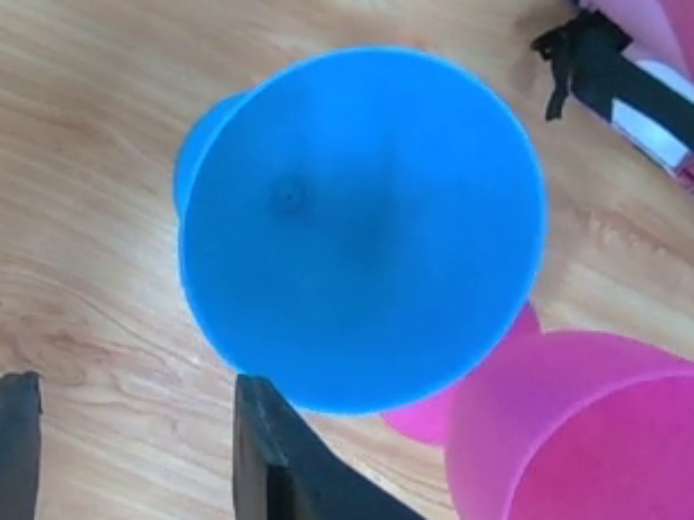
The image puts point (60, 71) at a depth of 36.0 cm.
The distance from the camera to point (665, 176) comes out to 41.9 cm.
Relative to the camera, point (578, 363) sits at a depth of 26.6 cm.
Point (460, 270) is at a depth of 25.2 cm.
